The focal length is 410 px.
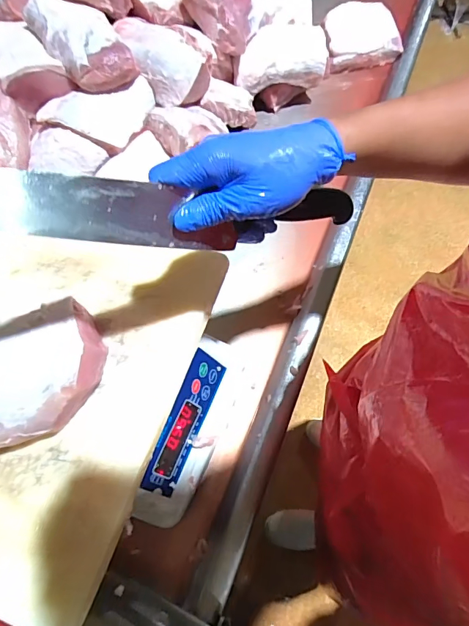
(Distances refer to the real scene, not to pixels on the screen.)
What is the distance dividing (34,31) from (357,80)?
0.623 m

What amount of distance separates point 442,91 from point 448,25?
2.497 meters

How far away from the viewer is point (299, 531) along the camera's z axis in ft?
3.994

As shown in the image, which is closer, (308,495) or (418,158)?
(418,158)

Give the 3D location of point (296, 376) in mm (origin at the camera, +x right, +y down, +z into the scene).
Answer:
(86, 86, 561)

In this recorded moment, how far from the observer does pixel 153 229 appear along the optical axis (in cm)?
31.0

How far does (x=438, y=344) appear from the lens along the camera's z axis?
25.0 centimetres

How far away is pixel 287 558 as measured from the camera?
121.2 centimetres

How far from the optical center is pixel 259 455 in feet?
1.718

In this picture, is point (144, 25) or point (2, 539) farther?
point (144, 25)

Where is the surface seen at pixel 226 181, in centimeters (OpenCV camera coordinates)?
(-0.5, -9.6, 29.7)

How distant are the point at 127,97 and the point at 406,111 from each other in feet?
1.638

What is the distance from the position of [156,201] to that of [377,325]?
1.372 m

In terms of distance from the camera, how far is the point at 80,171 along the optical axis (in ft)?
2.101

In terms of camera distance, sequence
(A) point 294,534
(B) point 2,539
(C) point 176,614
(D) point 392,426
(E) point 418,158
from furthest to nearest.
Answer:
(A) point 294,534, (C) point 176,614, (B) point 2,539, (E) point 418,158, (D) point 392,426

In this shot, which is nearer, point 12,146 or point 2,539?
point 2,539

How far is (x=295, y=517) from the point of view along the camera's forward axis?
48.96 inches

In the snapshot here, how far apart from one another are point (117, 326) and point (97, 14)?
0.518 m

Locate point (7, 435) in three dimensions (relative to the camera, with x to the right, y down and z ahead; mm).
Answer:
(-202, 110, 382)

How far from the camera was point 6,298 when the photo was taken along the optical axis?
0.475m

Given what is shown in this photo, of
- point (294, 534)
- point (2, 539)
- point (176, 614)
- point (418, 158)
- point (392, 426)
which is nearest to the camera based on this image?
point (392, 426)

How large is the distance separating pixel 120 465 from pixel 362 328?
1262mm

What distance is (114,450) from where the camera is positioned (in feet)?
1.303
